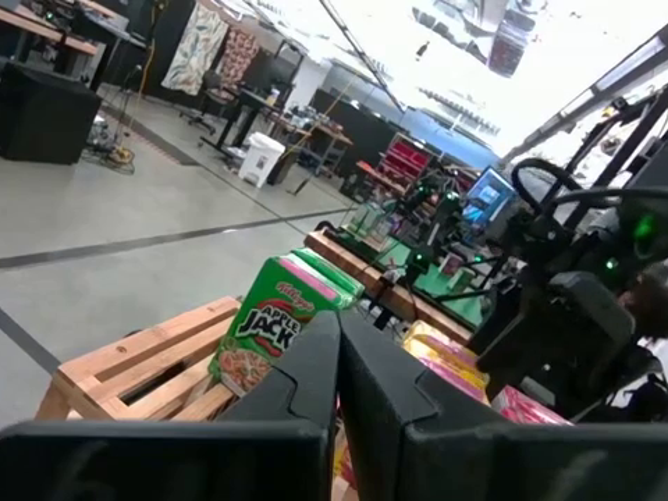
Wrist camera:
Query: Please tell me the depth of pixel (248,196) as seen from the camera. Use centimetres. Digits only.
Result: 489.6
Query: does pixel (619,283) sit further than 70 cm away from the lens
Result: No
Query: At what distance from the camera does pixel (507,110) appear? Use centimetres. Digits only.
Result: 490.2
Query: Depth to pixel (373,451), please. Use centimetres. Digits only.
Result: 7.3
